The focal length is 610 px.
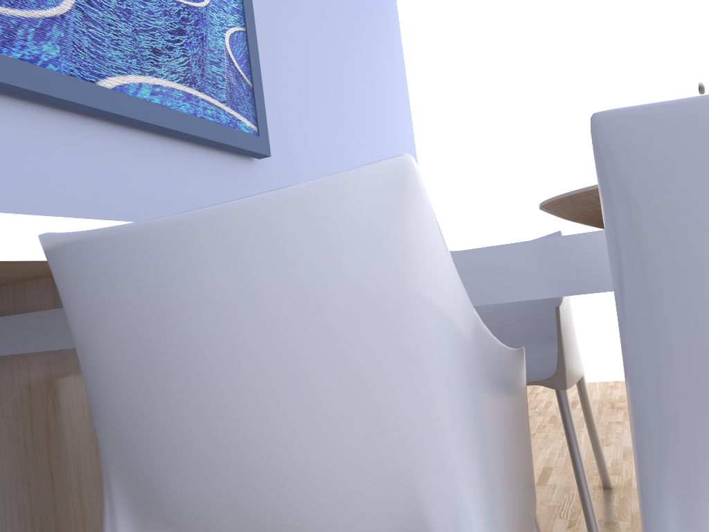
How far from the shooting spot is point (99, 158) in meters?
1.54

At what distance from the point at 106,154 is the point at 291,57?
3.96ft

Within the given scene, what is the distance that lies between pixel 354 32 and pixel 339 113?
60 centimetres

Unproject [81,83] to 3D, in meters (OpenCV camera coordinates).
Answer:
(-0.63, -0.42, 1.43)

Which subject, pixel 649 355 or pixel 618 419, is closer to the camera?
pixel 649 355

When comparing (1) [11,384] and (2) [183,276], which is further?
(1) [11,384]

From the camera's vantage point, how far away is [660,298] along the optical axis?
43 centimetres

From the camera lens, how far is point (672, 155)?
403 millimetres

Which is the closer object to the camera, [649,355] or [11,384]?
[649,355]

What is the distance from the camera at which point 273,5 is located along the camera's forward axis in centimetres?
247

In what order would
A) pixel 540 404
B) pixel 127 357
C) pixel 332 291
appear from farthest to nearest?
pixel 540 404 → pixel 127 357 → pixel 332 291

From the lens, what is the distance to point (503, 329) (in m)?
1.92

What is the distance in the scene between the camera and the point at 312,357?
0.52 meters

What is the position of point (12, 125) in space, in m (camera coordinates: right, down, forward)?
(-0.74, -0.31, 1.33)

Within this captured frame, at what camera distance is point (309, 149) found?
2.59m

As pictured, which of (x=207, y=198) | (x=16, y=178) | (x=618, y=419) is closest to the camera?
(x=16, y=178)

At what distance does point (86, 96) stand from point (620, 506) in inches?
69.2

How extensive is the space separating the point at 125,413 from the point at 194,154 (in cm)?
139

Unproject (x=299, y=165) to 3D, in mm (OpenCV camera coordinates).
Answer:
(-224, -409, 2494)

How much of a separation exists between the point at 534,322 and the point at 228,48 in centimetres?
131

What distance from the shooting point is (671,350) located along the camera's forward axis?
44 cm

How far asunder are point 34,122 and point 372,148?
6.80ft

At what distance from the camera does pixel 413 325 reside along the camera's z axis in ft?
1.69
